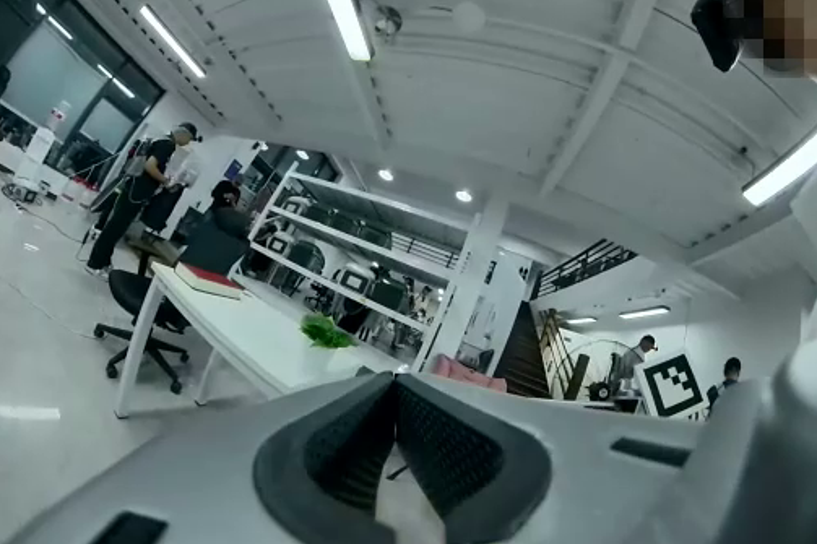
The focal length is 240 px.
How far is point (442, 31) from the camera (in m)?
1.339
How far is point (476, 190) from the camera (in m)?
2.554
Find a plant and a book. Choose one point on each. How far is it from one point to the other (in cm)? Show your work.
Plant: at (317, 327), depth ~ 66.6 cm
Book: at (207, 281), depth ~ 80.2 cm
Offset across the image ~ 49.6 cm
Depth offset = 80.2 - 66.6 = 13.6 cm
Distance = sqrt(offset across the image**2 + depth offset**2) = sqrt(49.6**2 + 13.6**2) = 51.4 cm
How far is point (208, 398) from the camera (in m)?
1.171
